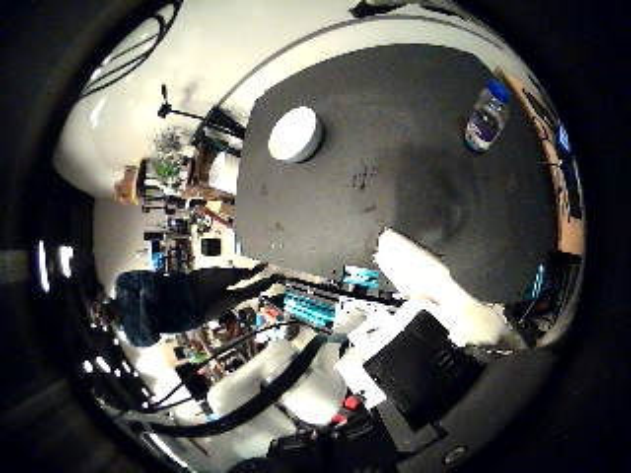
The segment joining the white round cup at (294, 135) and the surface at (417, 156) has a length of 39.5 cm.
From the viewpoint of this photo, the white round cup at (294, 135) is 46.8 cm away.
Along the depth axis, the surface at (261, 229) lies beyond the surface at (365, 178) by 21.5 cm.
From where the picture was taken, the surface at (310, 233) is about 43.5 cm away.
